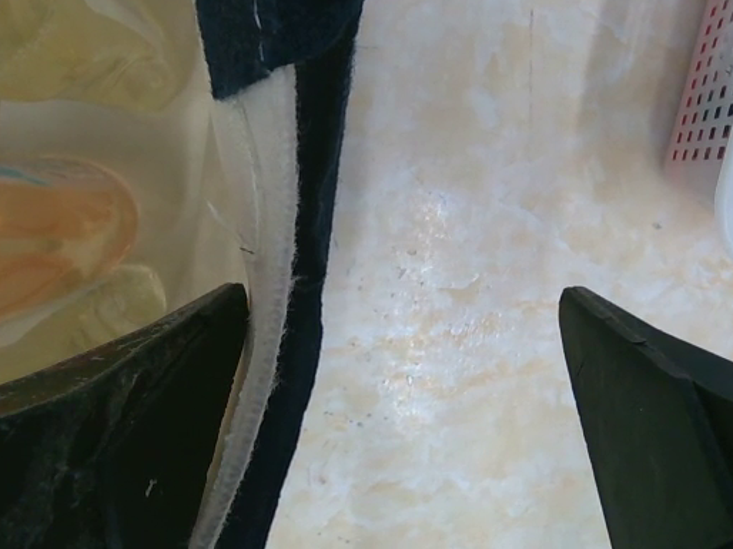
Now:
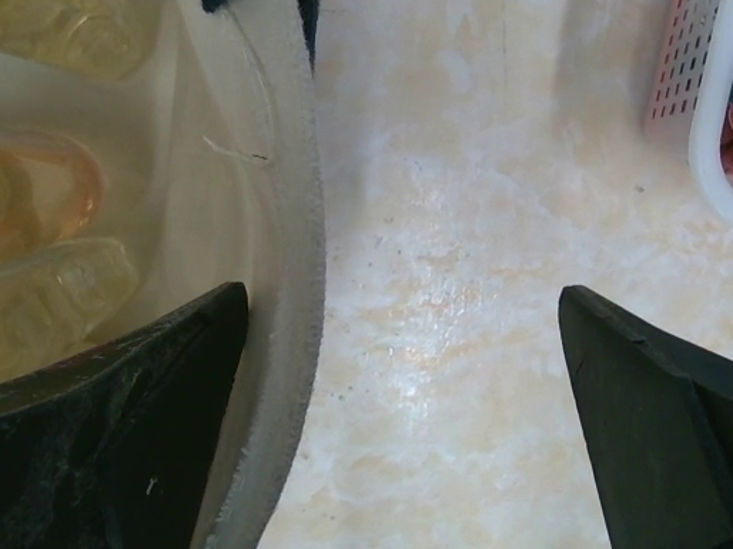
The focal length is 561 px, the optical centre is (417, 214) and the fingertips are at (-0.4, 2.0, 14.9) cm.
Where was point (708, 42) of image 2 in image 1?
out of view
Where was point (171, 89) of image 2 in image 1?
[205, 119]
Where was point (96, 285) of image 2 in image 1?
[126, 310]
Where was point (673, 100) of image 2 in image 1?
[696, 145]
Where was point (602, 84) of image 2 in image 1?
[624, 123]
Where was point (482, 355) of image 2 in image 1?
[498, 385]
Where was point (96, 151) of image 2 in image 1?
[130, 180]
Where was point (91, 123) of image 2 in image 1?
[127, 154]
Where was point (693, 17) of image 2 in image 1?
[718, 66]
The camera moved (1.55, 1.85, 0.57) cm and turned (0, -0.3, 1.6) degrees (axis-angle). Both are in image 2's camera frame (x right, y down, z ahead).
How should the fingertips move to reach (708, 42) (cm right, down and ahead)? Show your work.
Match in image 1: out of view, so can't triangulate
Depth by eye ≈ 26.0 cm
Right of the camera ≈ 13.6 cm
Down from the camera ≈ -8.1 cm
From the fingertips = (right, down, depth) - fingertips = (13.6, -8.1, 26.0) - (-0.4, 2.0, 14.9) = (14.0, -10.1, 11.1) cm
Between the fingers? no
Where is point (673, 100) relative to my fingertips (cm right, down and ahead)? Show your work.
Match in image 1: (696, 145)
Lens distortion: small
Corrected for the turn = (696, 145) rotated by (0, 0.3, -1.6) degrees = (698, 137)
Shift in y = 137 - 100 = 37 px
Pixels from centre = 137 - 214 = -77 px
Depth = (focal length · move down - pixels from centre · move ahead) / shift = (561 · 1.85 - (-77) · 0.57) / 37 = (1037.85 - (-43.89)) / 37 = 1081.74 / 37 = 29.2 cm
Right of the camera ≈ 13.5 cm
Down from the camera ≈ -6.0 cm
From the fingertips = (right, down, depth) - fingertips = (13.5, -6.0, 29.2) - (-0.4, 2.0, 14.9) = (13.9, -8.0, 14.3) cm
Between the fingers? no
